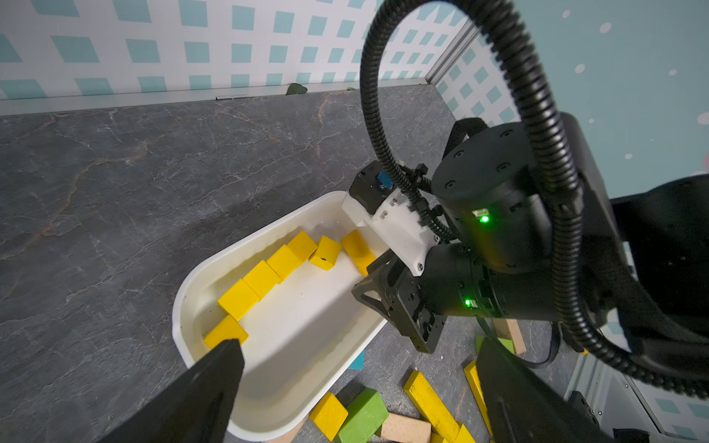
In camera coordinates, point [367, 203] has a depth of 21.1 centimeters.
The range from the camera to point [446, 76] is 71.1 centimeters.
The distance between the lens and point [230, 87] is 41.8 centimeters.
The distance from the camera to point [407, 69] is 64.8 centimeters.
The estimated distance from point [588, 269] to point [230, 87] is 49.6 centimeters.
